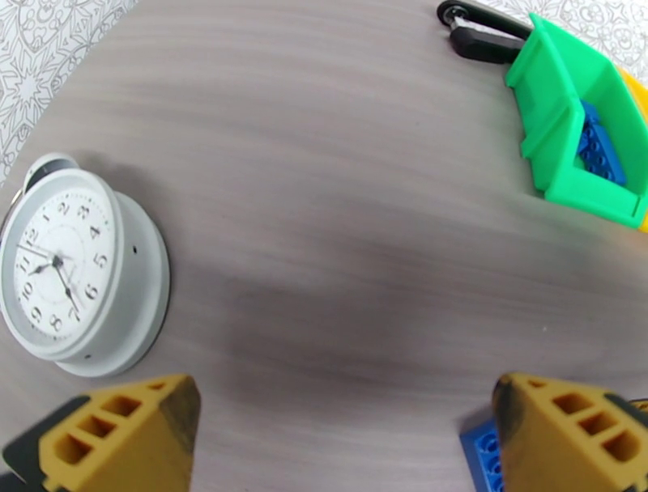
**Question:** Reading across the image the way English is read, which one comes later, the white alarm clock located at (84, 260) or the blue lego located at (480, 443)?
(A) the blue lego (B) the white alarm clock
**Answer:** (A)

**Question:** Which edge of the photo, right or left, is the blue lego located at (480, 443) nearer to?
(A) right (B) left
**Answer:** (A)

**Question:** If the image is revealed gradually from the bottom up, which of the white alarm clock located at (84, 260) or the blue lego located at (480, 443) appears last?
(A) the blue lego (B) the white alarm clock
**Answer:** (B)

